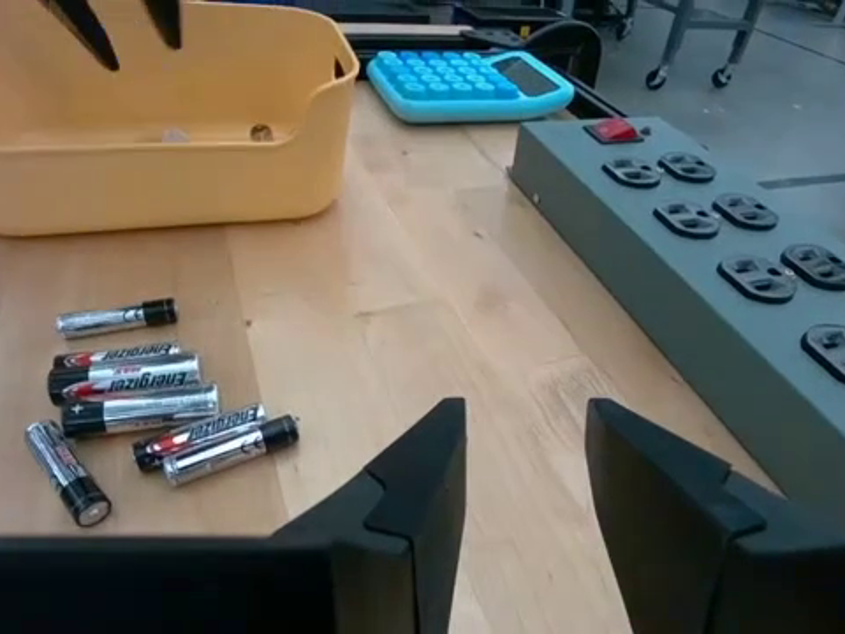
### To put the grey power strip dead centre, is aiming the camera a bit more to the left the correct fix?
no

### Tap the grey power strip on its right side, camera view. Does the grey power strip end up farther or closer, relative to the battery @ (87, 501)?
closer

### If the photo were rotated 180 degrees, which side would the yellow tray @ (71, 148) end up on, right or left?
right

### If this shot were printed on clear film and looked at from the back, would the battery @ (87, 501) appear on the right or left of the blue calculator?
right

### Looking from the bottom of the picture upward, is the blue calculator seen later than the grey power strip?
yes

